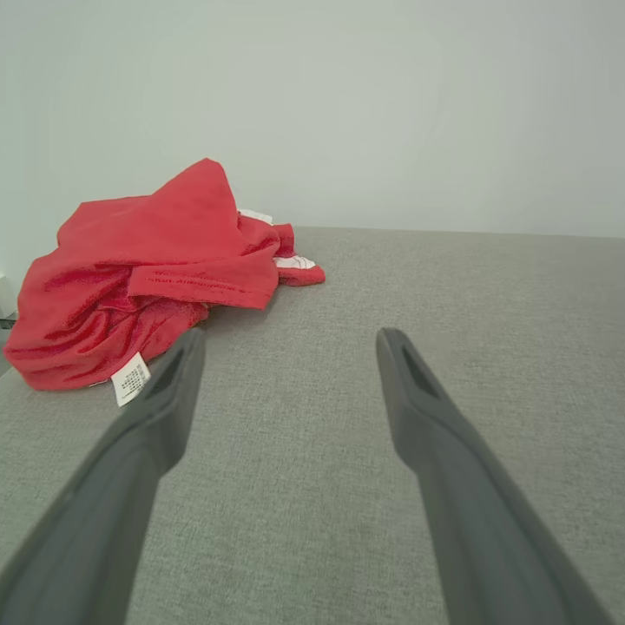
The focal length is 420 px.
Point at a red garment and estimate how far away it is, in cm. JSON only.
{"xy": [162, 254], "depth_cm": 30.2}
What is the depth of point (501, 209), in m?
0.614
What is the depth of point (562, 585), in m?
0.054
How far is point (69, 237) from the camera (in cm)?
33.8
